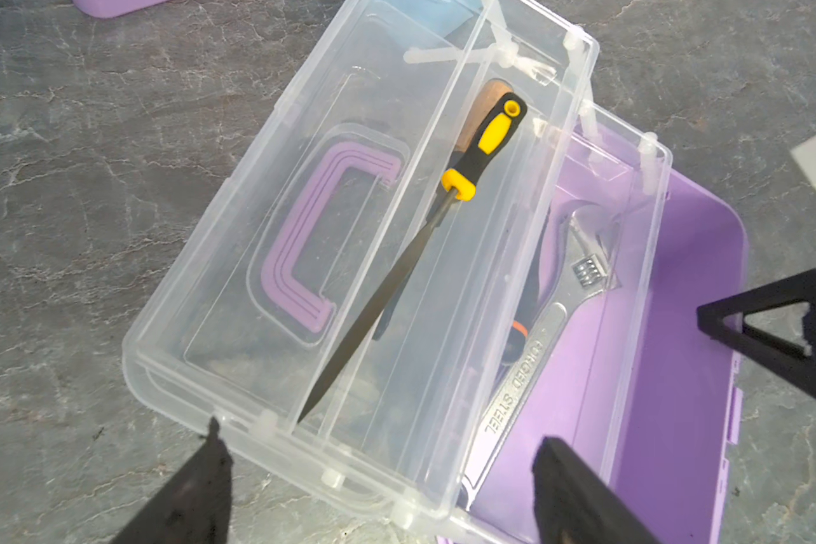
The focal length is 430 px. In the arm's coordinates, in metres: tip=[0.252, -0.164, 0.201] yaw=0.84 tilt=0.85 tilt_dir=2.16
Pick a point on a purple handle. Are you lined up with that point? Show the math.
Purple handle: pixel (300, 236)
Where the gripper would land, going straight down: (291, 416)
Error right in the picture ≈ -0.003 m
Error up in the picture ≈ 0.105 m
Picture right, in the arm's axes = (cos(yaw), sin(yaw)) = (cos(0.84), sin(0.84)) = (0.667, 0.745)
Picture up, in the arm's axes = (-sin(yaw), cos(yaw)) = (-0.745, 0.667)
Move = error right · picture right + error up · picture up = -0.003 · (0.667, 0.745) + 0.105 · (-0.745, 0.667) = (-0.080, 0.068) m
Goal = tip + move = (0.252, -0.164) + (-0.080, 0.068) = (0.172, -0.096) m
Length of the move = √((-0.080)² + 0.068²) = 0.105 m
Lined up (within 0.02 m)? 0.105 ≥ 0.02, so no
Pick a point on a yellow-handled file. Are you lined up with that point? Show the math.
Yellow-handled file: pixel (482, 143)
Where the gripper would land, going straight down: (291, 416)
Error right in the picture ≈ 0.082 m
Error up in the picture ≈ 0.129 m
Picture right, in the arm's axes = (cos(yaw), sin(yaw)) = (cos(0.84), sin(0.84)) = (0.667, 0.745)
Picture up, in the arm's axes = (-sin(yaw), cos(yaw)) = (-0.745, 0.667)
Move = error right · picture right + error up · picture up = 0.082 · (0.667, 0.745) + 0.129 · (-0.745, 0.667) = (-0.041, 0.147) m
Goal = tip + move = (0.252, -0.164) + (-0.041, 0.147) = (0.211, -0.017) m
Length of the move = √((-0.041)² + 0.147²) = 0.153 m
Lined up (within 0.02 m)? 0.153 ≥ 0.02, so no
